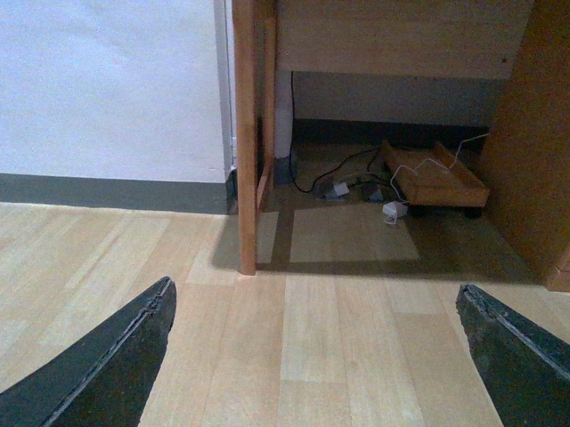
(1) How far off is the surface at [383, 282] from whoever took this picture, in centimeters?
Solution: 86.9 centimeters
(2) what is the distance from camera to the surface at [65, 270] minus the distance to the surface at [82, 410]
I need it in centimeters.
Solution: 81.8 centimeters
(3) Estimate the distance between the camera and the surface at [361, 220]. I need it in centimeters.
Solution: 110.9 centimeters
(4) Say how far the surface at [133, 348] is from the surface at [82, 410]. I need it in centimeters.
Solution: 1.6 centimeters
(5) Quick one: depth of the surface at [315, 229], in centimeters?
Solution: 105.7 centimeters
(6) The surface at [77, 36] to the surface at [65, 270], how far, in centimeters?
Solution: 65.4 centimeters
